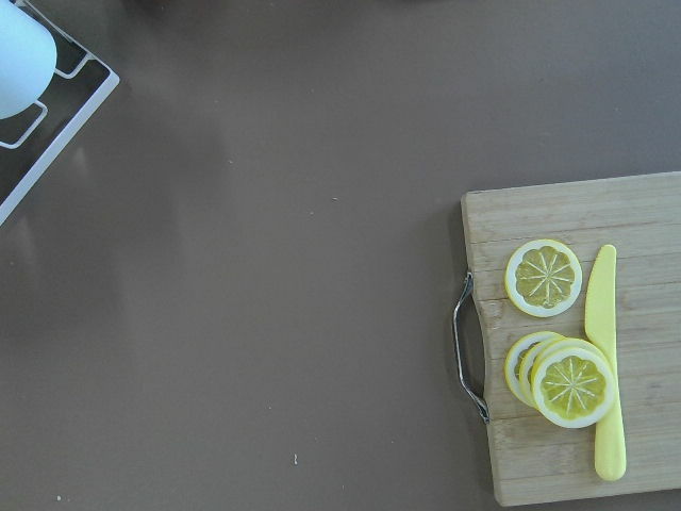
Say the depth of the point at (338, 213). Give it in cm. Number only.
39.8

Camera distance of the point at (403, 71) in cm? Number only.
40.6

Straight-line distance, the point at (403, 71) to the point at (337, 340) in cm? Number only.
22.5

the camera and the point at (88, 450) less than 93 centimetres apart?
Yep

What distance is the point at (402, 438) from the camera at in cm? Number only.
38.4

